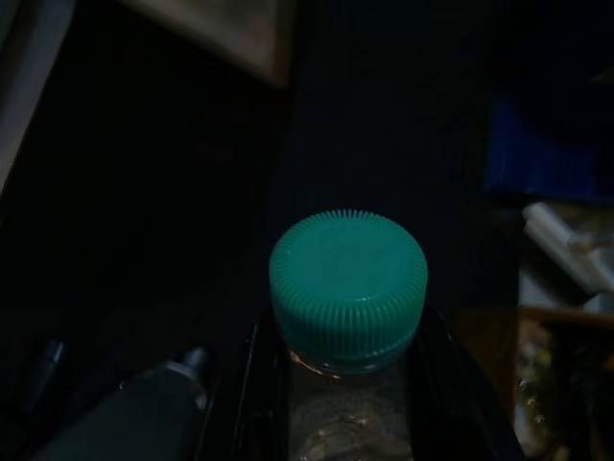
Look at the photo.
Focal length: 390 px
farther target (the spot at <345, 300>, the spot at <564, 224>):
spot at <564, 224>
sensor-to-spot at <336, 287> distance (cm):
6.7
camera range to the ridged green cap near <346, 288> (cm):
6.7
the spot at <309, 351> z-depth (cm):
6.9
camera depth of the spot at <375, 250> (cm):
7.4
